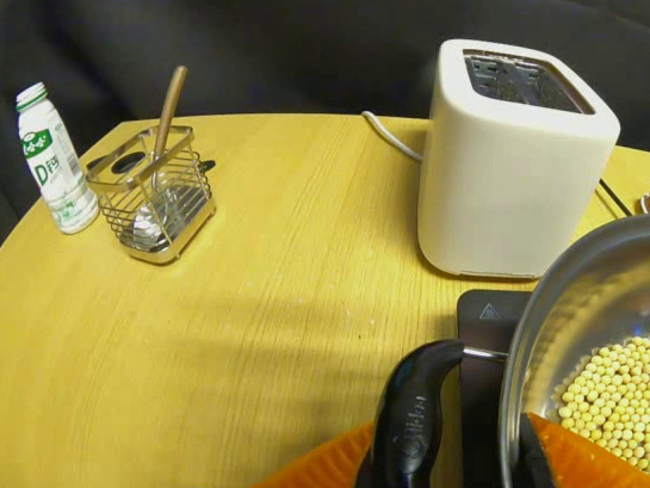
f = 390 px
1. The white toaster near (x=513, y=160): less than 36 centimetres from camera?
yes
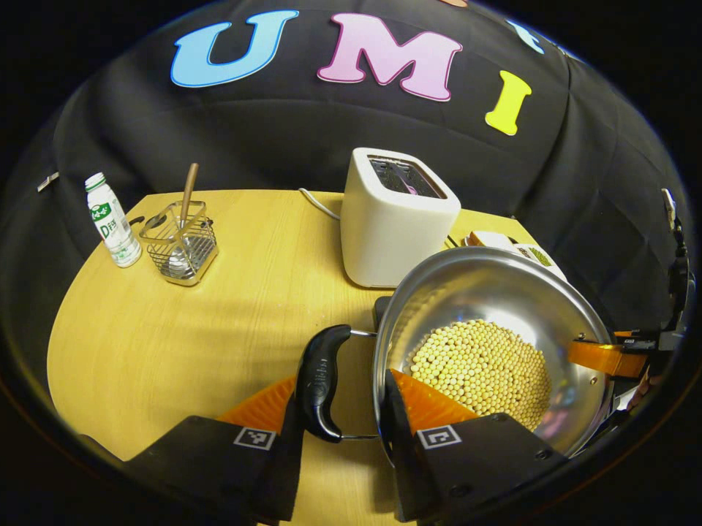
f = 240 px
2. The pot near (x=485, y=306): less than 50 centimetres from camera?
yes
